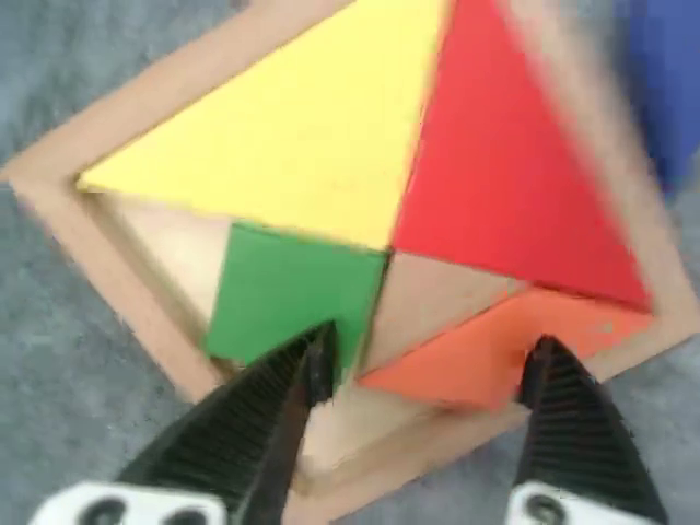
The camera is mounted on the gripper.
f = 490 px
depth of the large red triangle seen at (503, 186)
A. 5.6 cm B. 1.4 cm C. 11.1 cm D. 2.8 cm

C.

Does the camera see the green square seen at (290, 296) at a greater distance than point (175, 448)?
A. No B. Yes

B.

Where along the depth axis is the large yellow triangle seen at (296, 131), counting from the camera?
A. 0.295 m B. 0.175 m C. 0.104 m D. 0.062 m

C.

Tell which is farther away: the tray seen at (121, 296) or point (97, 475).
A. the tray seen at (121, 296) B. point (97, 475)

B.

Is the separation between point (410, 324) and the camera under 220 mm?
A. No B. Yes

B.

